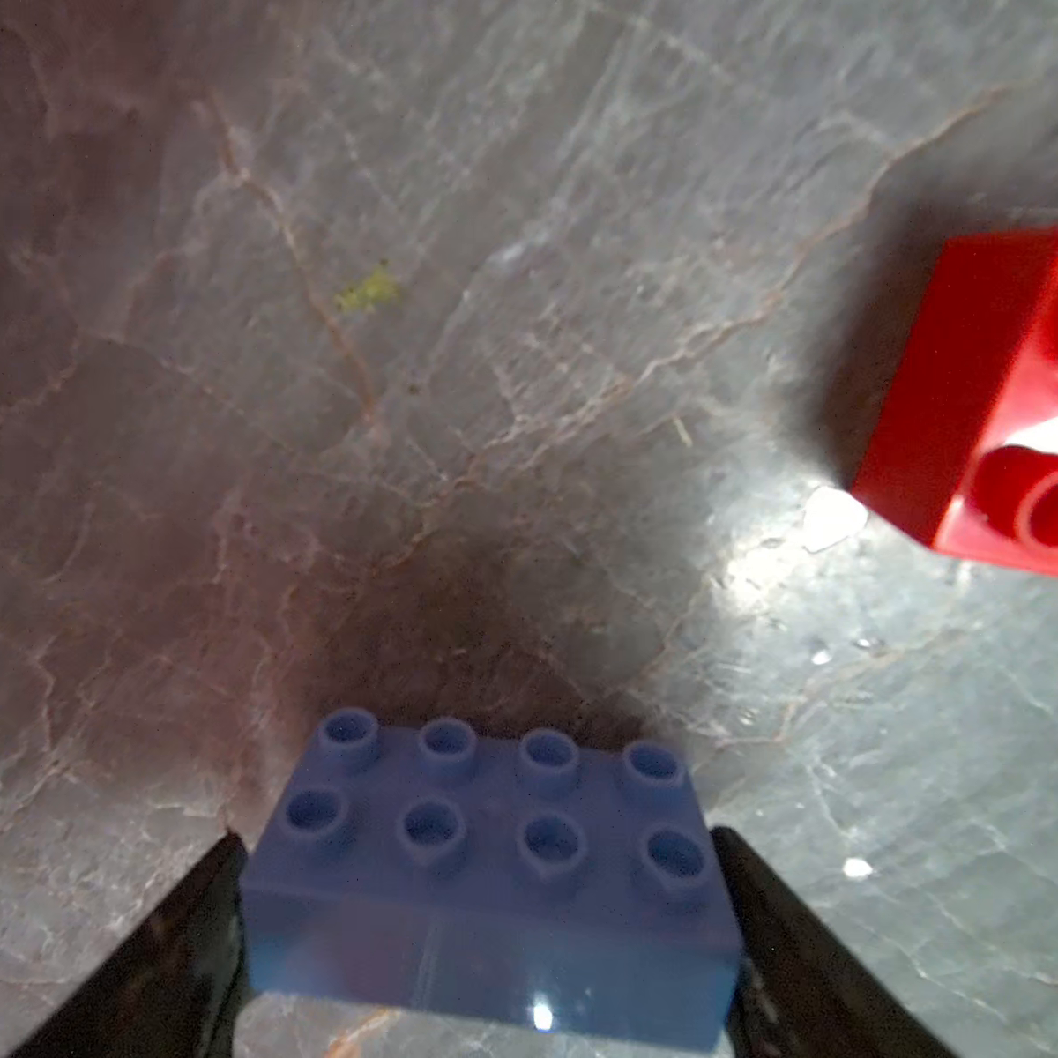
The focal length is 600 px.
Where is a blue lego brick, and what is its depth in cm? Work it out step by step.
Location: (497, 879)
Edges: (260, 841), (730, 904)
Size in the image = sqrt((730 - 260)^2 + (904 - 841)^2) = 474 px
Real size ≈ 6.2 cm
Depth = focal length * real size / size in the image = 600 * 6.2 / 474 = 7.8 cm
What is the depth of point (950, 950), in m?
0.109
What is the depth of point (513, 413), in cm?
8.4
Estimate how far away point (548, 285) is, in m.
0.078
